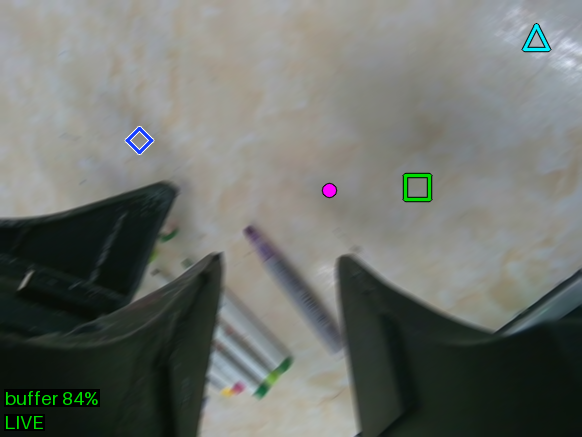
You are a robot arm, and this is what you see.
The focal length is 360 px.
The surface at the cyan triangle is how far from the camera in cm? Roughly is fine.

Around 15 centimetres.

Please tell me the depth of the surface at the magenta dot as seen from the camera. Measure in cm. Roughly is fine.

Around 21 centimetres.

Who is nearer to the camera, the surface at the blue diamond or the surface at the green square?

The surface at the green square.

